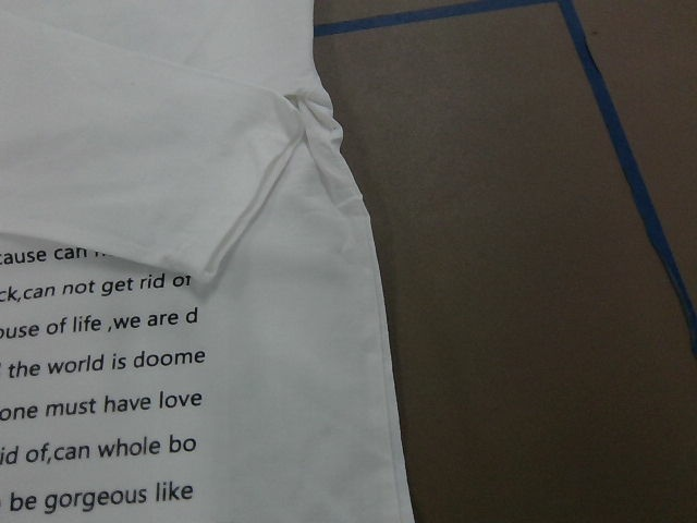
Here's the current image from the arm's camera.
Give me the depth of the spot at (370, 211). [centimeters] 30.6
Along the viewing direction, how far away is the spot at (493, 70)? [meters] 0.338
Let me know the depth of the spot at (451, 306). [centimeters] 28.3
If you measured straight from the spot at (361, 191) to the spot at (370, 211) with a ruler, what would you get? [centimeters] 1.5
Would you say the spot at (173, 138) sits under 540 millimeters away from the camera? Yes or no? Yes.
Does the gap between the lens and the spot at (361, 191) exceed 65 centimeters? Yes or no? No.
